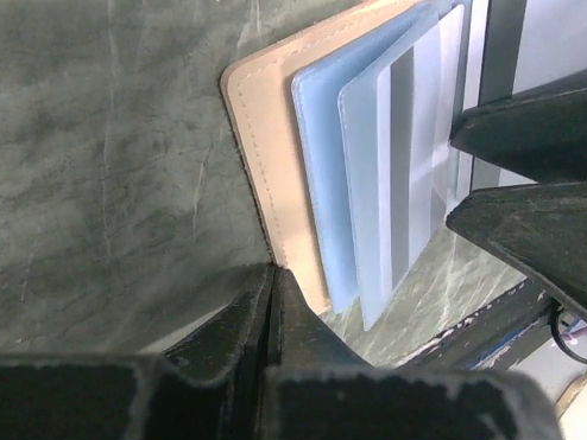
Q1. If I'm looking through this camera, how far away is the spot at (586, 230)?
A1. 11.9 cm or so.

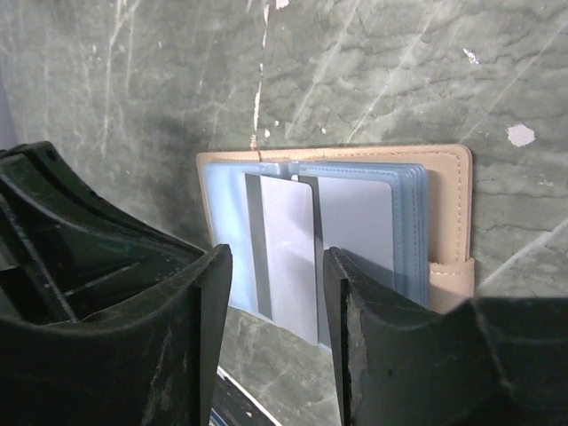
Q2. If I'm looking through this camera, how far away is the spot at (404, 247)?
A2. 12.6 cm or so.

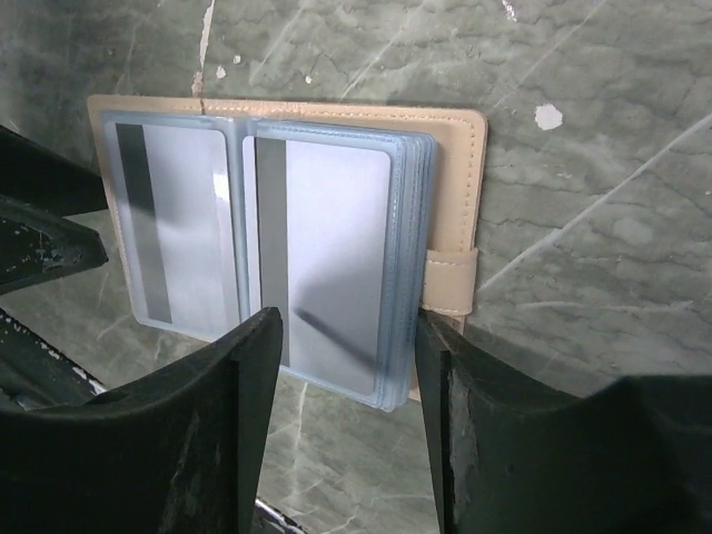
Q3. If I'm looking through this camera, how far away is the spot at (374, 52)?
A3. 13.3 cm or so.

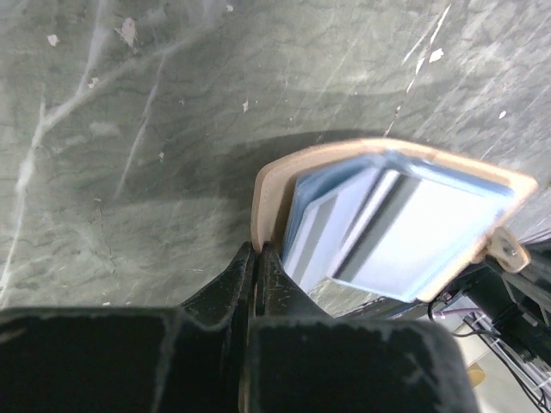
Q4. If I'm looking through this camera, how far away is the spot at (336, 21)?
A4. 12.9 cm or so.

